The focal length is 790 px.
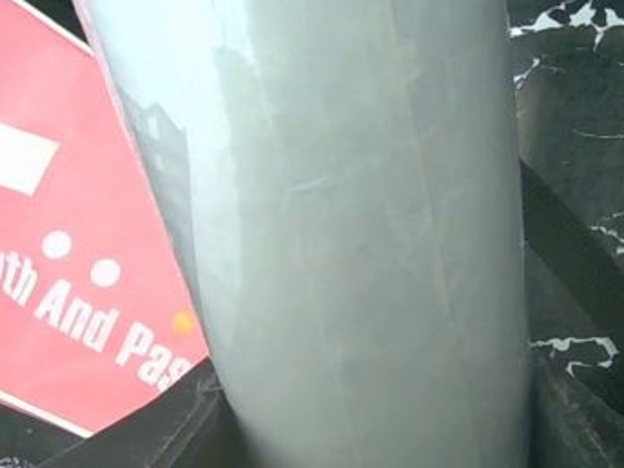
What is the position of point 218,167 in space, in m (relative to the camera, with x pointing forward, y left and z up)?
(0.092, 0.010, 0.007)

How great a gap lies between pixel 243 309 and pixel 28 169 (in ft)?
0.88

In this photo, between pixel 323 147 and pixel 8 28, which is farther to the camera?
pixel 8 28

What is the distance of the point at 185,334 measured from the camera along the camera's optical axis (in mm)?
308

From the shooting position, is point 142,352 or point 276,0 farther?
point 142,352

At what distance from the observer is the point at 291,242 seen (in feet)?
0.31

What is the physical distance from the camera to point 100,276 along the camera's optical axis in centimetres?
32.1

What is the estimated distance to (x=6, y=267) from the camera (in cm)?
33.7

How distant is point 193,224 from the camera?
98mm

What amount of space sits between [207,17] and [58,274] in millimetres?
261

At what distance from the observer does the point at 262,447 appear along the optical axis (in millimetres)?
113

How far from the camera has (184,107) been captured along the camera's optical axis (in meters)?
0.09

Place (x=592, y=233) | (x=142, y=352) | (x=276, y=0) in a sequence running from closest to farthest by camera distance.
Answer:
(x=276, y=0)
(x=592, y=233)
(x=142, y=352)

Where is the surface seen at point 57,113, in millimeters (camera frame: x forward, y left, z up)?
(346, 105, 50)

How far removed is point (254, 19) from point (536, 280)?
20.8 centimetres

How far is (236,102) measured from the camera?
0.09m

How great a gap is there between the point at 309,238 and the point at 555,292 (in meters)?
0.19

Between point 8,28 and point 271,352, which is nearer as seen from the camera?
point 271,352

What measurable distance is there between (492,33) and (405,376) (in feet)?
0.15

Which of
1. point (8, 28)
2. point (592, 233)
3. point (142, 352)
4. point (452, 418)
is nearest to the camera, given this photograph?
point (452, 418)

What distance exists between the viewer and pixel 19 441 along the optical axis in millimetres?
344

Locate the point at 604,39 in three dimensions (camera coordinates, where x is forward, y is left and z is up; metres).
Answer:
(0.275, -0.105, 0.070)
